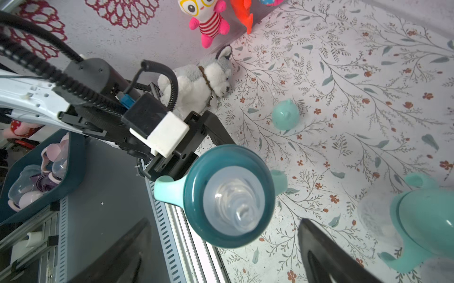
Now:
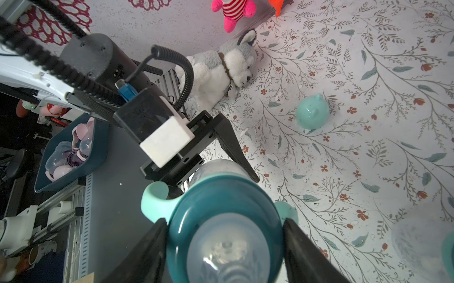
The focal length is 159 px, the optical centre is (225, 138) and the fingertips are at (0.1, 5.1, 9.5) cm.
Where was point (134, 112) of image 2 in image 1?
[138, 113]
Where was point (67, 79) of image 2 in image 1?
[76, 92]
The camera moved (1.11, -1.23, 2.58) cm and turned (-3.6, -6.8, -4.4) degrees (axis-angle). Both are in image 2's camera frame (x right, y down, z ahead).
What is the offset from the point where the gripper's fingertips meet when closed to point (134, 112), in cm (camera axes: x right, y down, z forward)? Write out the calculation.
In image 1: (138, 113)
Lens distortion: small
Corrected for the turn = (138, 113) rotated by (3.6, 6.8, 4.4) degrees = (163, 99)
Shift in x = 163 − 134 = 29 px
Pixels from centre = 163 − 225 = -62 px
Depth = (focal length × move right − pixels from centre × move ahead) / shift = (159 × 1.11 − (-62) × 2.58) / 29 = (176.49 − (-159.96)) / 29 = 336.45 / 29 = 11.6 cm
Right of the camera = (x − centre x) × depth / focal length = (134 − 225) × 11.6 / 159 = -6.6 cm
Down from the camera = (y − centre y) × depth / focal length = (112 − 138) × 11.6 / 159 = -1.9 cm
From the fingertips = (right, down, depth) − fingertips = (-6.6, -1.9, 11.6) − (0.1, 5.1, 9.5) = (-6.7, -7.0, 2.1) cm
Between the fingers? no
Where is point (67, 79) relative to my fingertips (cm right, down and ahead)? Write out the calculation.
In image 1: (76, 92)
Lens distortion: small
Corrected for the turn = (76, 92) rotated by (3.6, 6.8, 4.4) degrees = (109, 76)
Shift in x = 109 − 67 = 42 px
Pixels from centre = 109 − 225 = -116 px
Depth = (focal length × move right − pixels from centre × move ahead) / shift = (159 × 1.11 − (-116) × 2.58) / 42 = (176.49 − (-299.28)) / 42 = 475.77 / 42 = 11.3 cm
Right of the camera ≈ -11.3 cm
Down from the camera ≈ -3.9 cm
From the fingertips = (right, down, depth) − fingertips = (-11.3, -3.9, 11.3) − (0.1, 5.1, 9.5) = (-11.4, -9.0, 1.8) cm
Between the fingers? no
